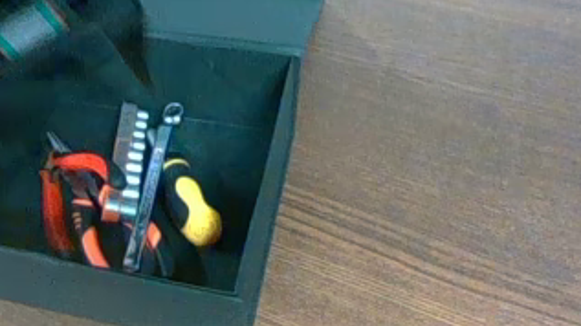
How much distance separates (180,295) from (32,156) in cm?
20.8

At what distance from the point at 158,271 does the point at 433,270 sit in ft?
0.58

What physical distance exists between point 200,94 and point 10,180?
0.513 ft

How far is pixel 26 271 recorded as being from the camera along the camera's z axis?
31.6cm

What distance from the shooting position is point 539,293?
398 mm

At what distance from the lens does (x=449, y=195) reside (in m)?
0.44

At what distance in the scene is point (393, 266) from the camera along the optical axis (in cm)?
40.3

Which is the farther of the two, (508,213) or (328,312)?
(508,213)

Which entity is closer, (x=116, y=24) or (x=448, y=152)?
(x=116, y=24)

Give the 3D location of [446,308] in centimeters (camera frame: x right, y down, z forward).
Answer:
(9.5, 9.1, 38.8)

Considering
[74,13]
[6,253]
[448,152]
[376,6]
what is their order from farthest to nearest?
[376,6] → [448,152] → [6,253] → [74,13]

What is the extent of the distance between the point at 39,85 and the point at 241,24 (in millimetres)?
193

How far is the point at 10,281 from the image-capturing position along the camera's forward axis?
0.33 m

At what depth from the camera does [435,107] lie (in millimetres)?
494

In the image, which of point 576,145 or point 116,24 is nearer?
point 116,24

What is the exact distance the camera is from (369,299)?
387 millimetres

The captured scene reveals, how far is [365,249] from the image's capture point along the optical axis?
1.341ft

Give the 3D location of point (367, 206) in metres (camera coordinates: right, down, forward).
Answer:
(0.052, 0.030, 0.431)

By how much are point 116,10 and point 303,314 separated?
0.729 ft

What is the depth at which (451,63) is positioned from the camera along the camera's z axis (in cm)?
52.6

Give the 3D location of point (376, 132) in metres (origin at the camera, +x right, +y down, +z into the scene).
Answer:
(0.064, -0.023, 0.474)

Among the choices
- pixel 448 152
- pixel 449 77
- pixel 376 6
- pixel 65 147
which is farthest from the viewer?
pixel 376 6

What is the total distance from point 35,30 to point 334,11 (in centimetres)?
36.5
